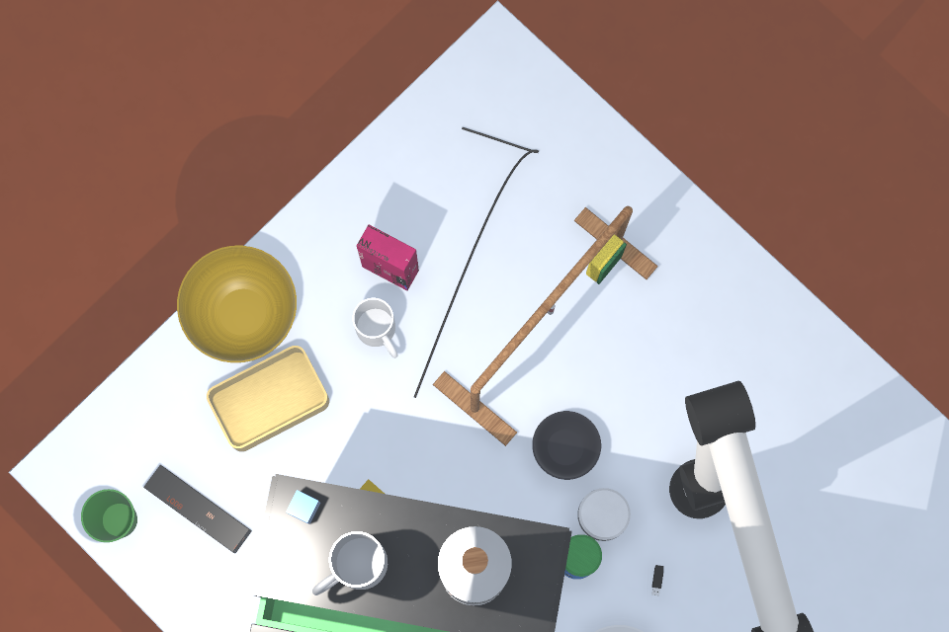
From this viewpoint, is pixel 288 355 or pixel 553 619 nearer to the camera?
pixel 553 619

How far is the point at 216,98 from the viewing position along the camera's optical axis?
3.671 metres

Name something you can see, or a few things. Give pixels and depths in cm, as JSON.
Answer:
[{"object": "USB stick", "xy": [657, 580], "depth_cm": 282.7}, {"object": "bowl", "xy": [236, 304], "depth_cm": 291.5}]

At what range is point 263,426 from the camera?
287.7 centimetres

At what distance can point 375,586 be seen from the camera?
2.275 metres

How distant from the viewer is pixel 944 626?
282.2cm

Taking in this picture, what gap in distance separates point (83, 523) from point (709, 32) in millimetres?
1752

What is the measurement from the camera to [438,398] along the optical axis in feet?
9.482

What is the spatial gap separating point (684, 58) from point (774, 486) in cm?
117.7

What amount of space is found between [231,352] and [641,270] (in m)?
0.703

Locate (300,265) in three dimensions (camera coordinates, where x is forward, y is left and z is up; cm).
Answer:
(293.2, 29.7, 8.7)

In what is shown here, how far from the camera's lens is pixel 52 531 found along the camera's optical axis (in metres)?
3.497

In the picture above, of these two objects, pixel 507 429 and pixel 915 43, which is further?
pixel 915 43

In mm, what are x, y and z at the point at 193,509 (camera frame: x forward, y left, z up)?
(2817, 460, -316)

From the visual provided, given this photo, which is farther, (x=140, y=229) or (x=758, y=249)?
(x=140, y=229)

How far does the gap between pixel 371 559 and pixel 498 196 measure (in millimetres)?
875

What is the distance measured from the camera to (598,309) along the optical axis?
9.580 ft

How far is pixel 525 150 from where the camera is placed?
9.752 feet
